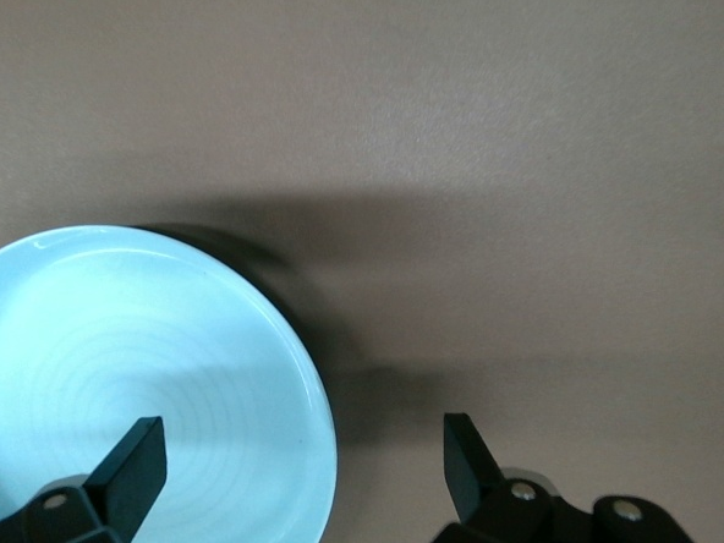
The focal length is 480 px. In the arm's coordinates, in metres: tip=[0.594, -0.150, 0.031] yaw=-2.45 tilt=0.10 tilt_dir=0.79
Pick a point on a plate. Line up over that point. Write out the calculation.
Plate: pixel (86, 329)
Spot straight below the gripper: (316, 387)
Offset right in the image ≈ -0.103 m
Offset up in the image ≈ 0.020 m
Image right, in the arm's axes = (cos(yaw), sin(yaw)) = (cos(-2.45), sin(-2.45)) = (-0.770, -0.638)
Image up, in the arm's axes = (-sin(yaw), cos(yaw)) = (0.638, -0.770)
Move = offset right · image right + offset up · image up = -0.103 · (-0.770, -0.638) + 0.020 · (0.638, -0.770) = (0.092, 0.050) m
Goal = tip + move = (0.594, -0.150) + (0.092, 0.050) = (0.686, -0.100) m
Distance to move = √(0.092² + 0.050²) = 0.105 m
Lined up before moving (within 0.02 m)? 0.105 ≥ 0.02, so no
